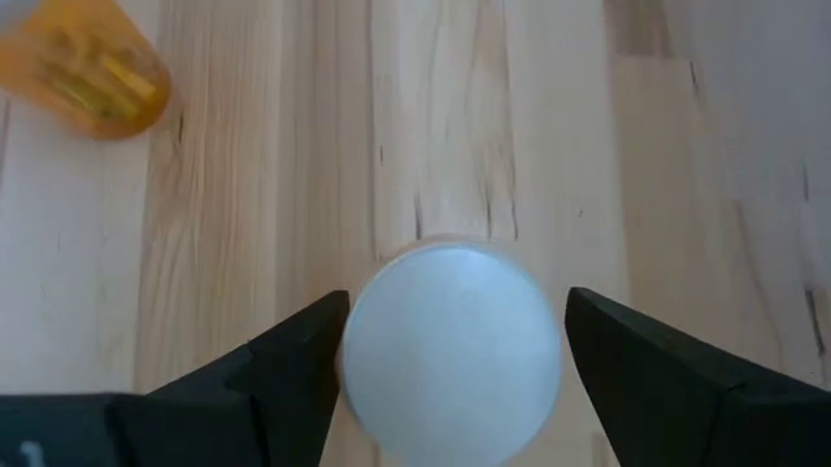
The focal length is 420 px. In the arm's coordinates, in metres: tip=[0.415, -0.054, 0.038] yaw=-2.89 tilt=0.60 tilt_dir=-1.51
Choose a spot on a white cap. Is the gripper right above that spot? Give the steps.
White cap: pixel (453, 331)
Going straight down, the gripper lands at: (463, 309)
Error right in the picture ≈ -0.008 m
Error up in the picture ≈ -0.006 m
Picture right, in the arm's axes = (cos(yaw), sin(yaw)) = (cos(-2.89), sin(-2.89)) = (-0.969, -0.249)
Picture up, in the arm's axes = (-sin(yaw), cos(yaw)) = (0.249, -0.969)
Move = error right × picture right + error up × picture up = -0.008 × (-0.969, -0.249) + (-0.006) × (0.249, -0.969) = (0.006, 0.008) m
Target = tip + move = (0.415, -0.054) + (0.006, 0.008) = (0.421, -0.046) m
Length of the move = √(0.006² + 0.008²) = 0.010 m
Lined up (within 0.02 m)? 0.010 < 0.02, so yes
